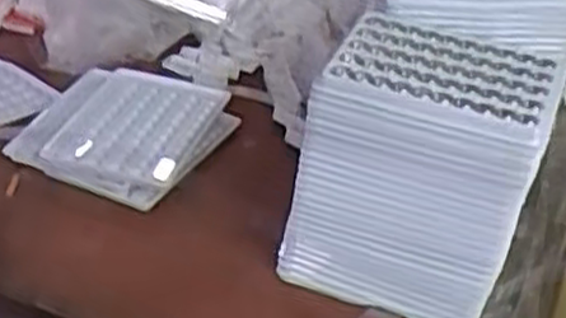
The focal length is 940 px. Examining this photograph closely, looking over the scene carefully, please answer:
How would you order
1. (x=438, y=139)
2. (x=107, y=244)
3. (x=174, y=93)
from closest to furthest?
(x=438, y=139) → (x=107, y=244) → (x=174, y=93)

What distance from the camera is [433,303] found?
552 millimetres

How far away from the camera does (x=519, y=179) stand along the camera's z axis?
1.599 ft

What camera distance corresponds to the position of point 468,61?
1.723 feet

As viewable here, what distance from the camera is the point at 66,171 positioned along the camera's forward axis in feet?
2.11

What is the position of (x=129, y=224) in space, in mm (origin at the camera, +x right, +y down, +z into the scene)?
(-99, 42, 616)

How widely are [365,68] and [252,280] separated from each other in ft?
0.50

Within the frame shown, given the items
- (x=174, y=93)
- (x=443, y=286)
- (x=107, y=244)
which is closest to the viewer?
(x=443, y=286)

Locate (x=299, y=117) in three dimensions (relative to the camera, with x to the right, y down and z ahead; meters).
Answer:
(0.013, -0.032, 0.721)

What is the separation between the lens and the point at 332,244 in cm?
56.4

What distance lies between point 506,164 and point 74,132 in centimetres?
31.5

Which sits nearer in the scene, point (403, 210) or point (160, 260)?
point (403, 210)

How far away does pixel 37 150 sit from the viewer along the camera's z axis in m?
0.65

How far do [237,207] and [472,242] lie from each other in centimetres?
17.5

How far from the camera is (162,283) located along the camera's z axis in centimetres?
58.1

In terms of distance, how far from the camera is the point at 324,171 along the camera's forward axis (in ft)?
1.77

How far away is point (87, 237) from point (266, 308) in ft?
0.43

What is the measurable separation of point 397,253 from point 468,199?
0.06 m

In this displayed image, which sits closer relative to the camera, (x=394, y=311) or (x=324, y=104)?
(x=324, y=104)

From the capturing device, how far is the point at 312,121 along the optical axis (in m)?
0.52

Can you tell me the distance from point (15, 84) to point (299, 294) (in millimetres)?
301

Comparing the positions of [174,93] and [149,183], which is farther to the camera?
[174,93]

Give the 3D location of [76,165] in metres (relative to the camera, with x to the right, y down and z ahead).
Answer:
(-0.138, 0.005, 0.639)
